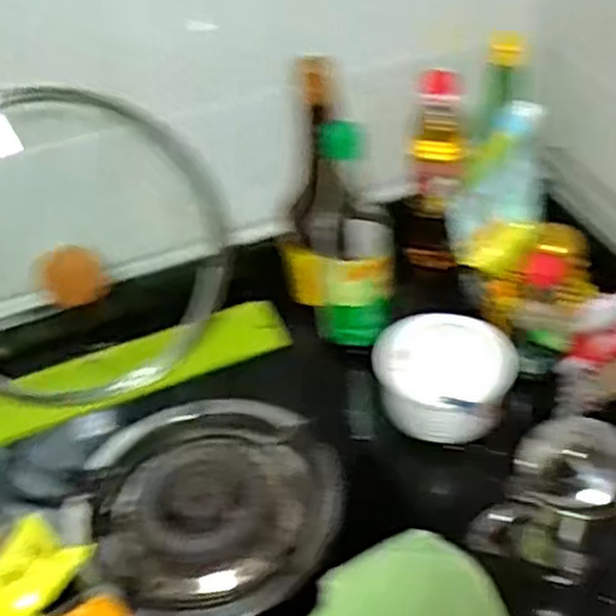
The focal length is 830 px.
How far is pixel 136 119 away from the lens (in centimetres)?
81.7

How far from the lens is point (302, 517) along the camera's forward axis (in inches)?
27.49

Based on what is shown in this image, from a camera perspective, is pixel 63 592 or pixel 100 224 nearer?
pixel 63 592

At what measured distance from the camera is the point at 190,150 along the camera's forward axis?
2.750 ft

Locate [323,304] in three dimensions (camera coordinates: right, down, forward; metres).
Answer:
(0.016, -0.002, 0.821)

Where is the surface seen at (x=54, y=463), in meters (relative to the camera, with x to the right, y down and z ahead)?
(-0.305, 0.191, 1.024)

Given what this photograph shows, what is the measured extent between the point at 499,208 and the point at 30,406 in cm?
51.4

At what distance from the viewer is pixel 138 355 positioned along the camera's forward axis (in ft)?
2.926

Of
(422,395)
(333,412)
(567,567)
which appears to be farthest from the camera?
(333,412)

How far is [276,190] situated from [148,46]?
180mm

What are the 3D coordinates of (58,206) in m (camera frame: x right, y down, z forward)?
(-0.256, -0.103, 0.899)

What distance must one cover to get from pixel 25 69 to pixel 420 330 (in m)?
0.429

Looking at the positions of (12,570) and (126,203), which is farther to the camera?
(126,203)

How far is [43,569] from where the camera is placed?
0.656 m

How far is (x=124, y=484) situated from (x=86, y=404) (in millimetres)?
141

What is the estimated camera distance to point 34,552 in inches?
26.03

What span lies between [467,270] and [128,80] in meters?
0.368

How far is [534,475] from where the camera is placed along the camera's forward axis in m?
0.592

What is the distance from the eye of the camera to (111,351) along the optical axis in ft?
2.946

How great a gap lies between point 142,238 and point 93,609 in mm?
467

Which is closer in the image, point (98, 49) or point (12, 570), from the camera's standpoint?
point (12, 570)

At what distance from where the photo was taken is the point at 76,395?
0.854m

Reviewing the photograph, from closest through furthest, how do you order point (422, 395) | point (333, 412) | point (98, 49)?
point (422, 395), point (98, 49), point (333, 412)
